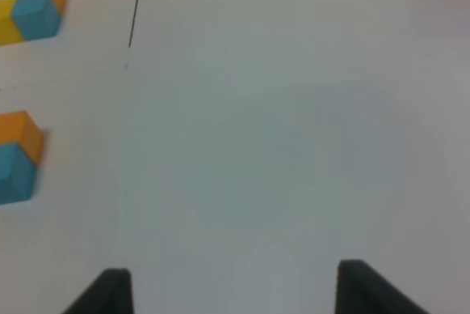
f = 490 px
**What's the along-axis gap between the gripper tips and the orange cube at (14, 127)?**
34.7cm

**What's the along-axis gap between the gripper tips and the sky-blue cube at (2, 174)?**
29.8cm

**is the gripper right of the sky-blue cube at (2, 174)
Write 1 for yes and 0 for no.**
1

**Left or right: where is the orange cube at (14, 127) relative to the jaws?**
left

